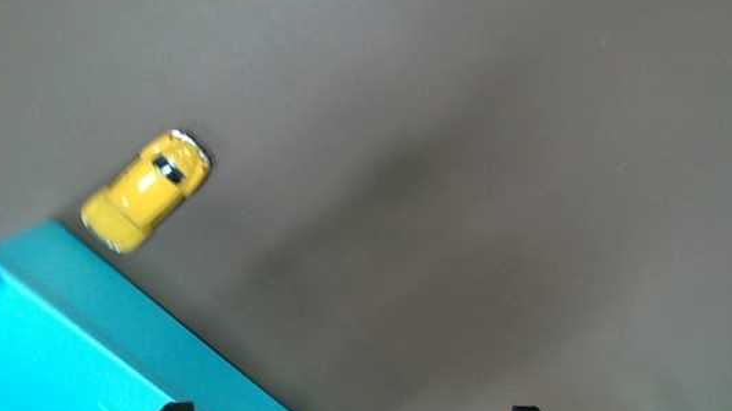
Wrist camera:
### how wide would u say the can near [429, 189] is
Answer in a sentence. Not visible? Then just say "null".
null

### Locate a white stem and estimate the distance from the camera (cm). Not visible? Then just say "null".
null

